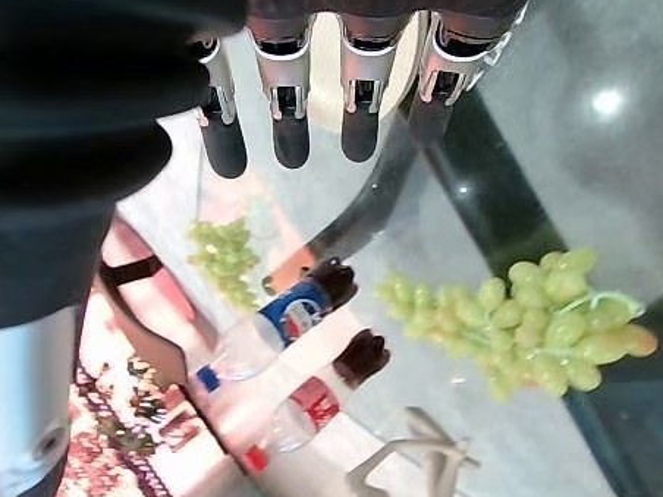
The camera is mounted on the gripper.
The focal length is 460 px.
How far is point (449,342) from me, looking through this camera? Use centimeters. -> Depth: 43.6 cm.
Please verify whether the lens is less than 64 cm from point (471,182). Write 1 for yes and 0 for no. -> 1
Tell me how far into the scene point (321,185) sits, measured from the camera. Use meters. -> The depth is 0.547 m.
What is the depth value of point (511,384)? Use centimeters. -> Depth: 37.8 cm.
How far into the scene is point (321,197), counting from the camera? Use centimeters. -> 56.0 cm.
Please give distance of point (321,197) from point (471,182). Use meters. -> They're about 0.206 m apart.
